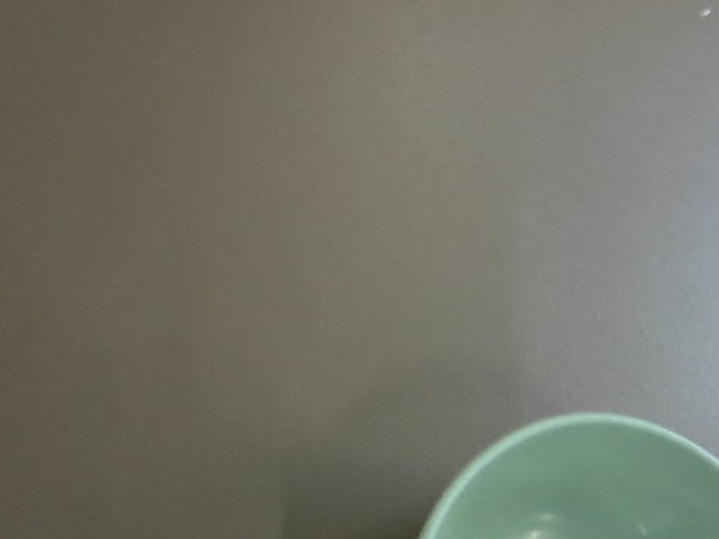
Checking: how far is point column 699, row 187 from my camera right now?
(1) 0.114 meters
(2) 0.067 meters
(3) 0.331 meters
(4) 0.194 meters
3
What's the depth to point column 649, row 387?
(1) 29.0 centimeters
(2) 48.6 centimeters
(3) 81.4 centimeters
1
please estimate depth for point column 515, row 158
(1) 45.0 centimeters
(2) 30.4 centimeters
2
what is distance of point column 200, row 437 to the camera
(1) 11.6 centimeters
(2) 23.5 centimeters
2
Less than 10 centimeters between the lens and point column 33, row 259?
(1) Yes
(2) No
2
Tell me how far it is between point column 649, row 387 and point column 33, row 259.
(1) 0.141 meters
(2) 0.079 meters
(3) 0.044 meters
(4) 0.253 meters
4
